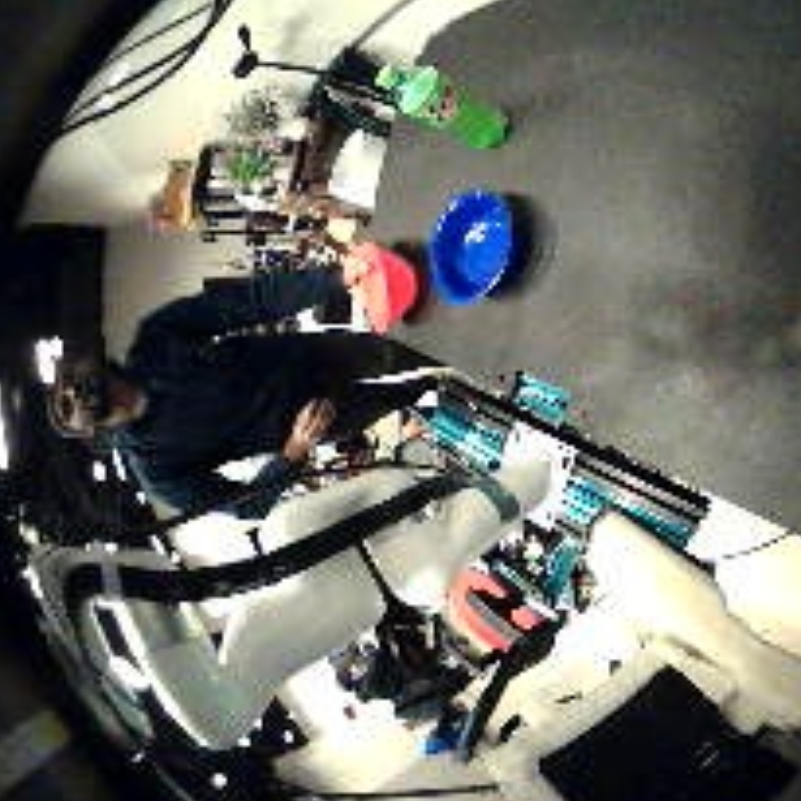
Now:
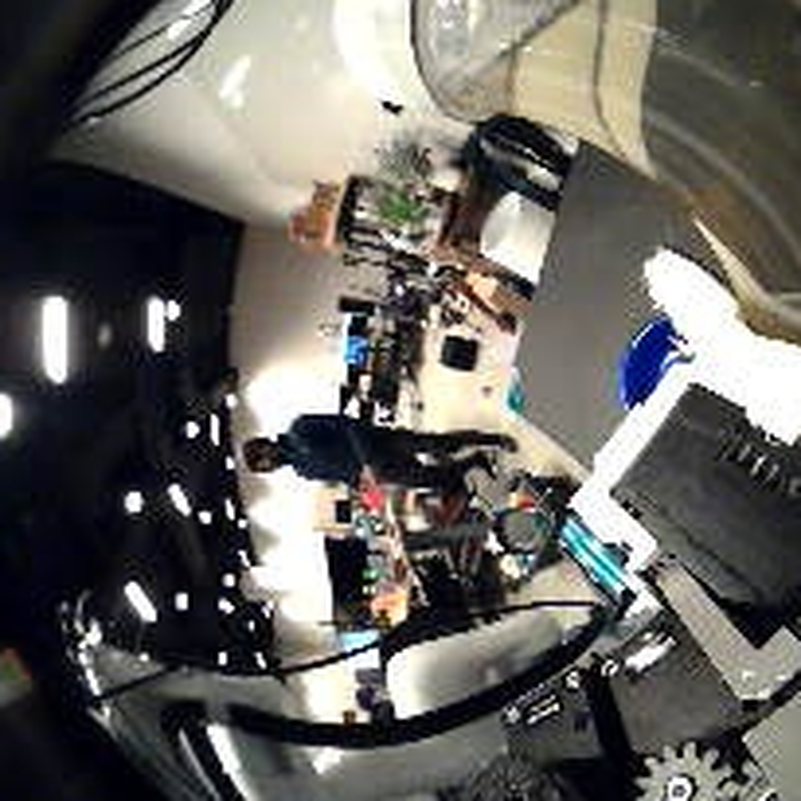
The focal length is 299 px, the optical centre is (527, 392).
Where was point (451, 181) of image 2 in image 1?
[298, 131]
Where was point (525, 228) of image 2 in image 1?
[366, 160]
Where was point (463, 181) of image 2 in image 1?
[310, 129]
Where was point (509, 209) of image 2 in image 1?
[354, 146]
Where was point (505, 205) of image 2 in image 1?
[351, 143]
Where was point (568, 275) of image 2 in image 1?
[397, 192]
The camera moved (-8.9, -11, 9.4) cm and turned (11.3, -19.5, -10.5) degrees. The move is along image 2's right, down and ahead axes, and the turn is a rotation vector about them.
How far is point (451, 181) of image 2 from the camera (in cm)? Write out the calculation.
Same point in image 1: (298, 131)
Lens distortion: too large to triangulate
Depth by eye ≈ 109.3 cm
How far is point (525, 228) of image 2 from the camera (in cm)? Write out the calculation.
Same point in image 1: (366, 160)
Lens distortion: too large to triangulate
Depth by eye ≈ 100.0 cm
